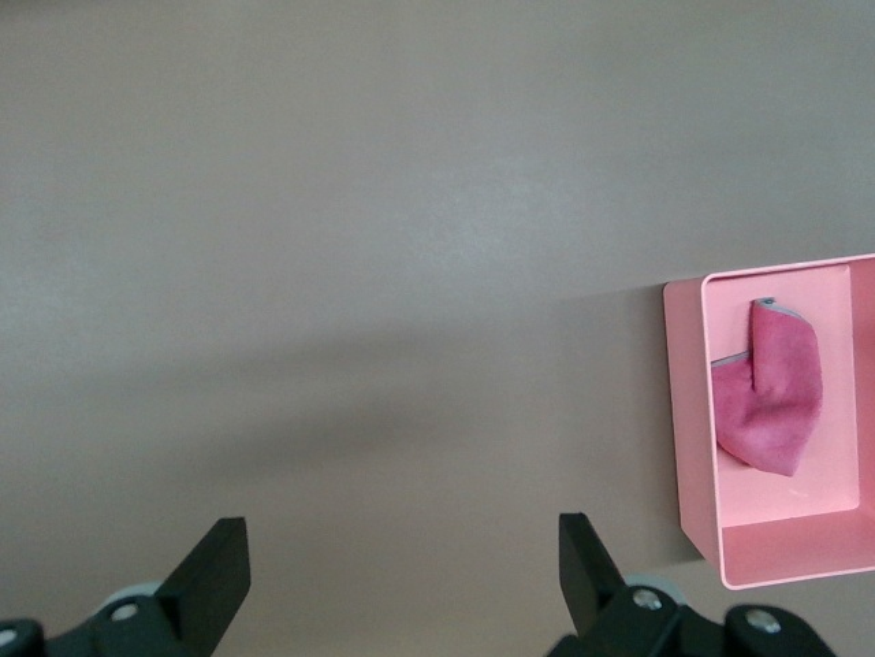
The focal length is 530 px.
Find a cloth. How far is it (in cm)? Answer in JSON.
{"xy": [769, 408], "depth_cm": 57.9}
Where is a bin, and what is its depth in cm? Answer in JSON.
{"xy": [687, 412], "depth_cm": 56.7}
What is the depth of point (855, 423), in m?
0.626
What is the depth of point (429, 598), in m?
0.624
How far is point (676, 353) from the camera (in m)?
0.580
